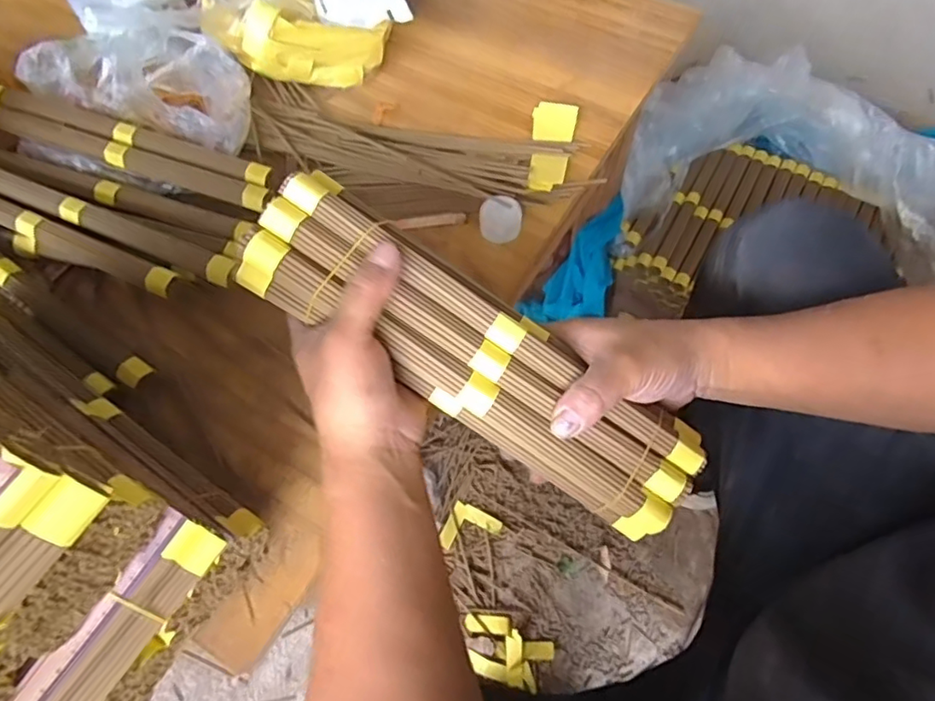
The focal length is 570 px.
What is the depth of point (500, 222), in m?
0.510
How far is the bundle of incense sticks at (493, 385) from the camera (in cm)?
36.6
